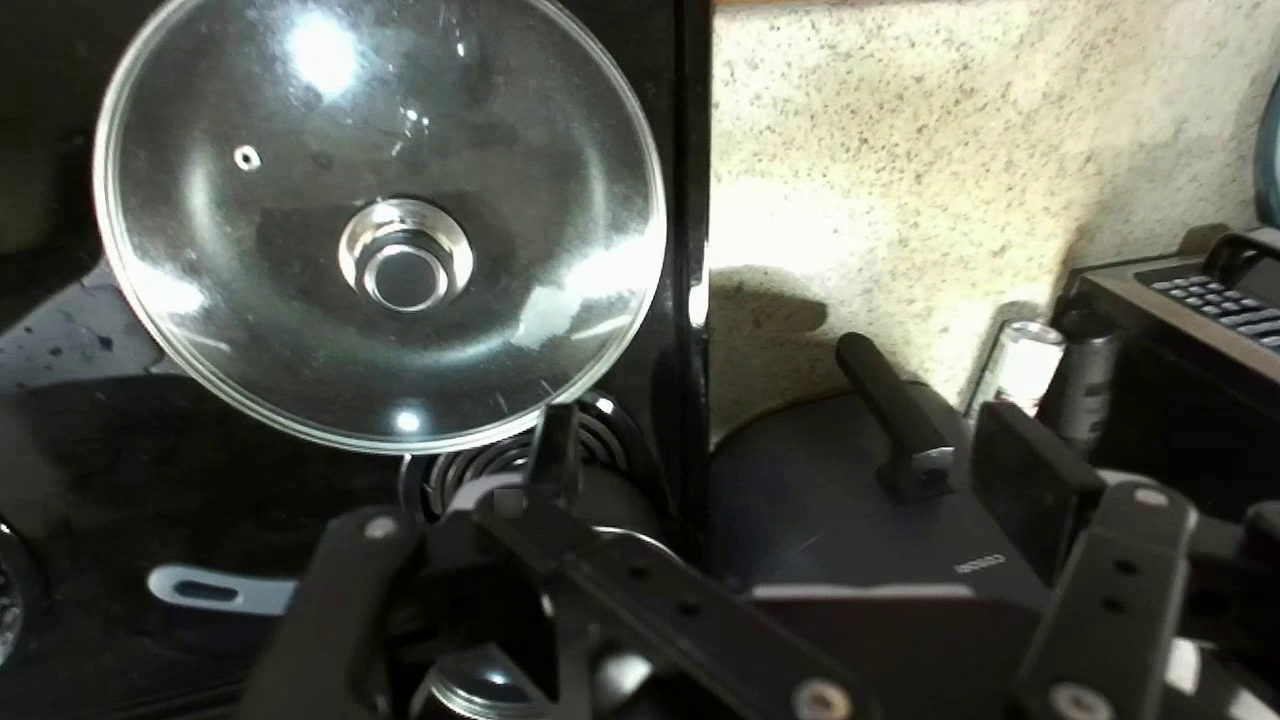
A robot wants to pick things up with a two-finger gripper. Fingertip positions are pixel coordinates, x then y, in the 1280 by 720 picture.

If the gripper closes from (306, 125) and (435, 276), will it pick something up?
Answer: No

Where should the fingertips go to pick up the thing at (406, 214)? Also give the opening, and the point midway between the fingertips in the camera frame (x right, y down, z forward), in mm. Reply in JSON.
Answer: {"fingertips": [[340, 187], [462, 328]], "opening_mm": 90, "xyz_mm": [-120, -50, 367]}

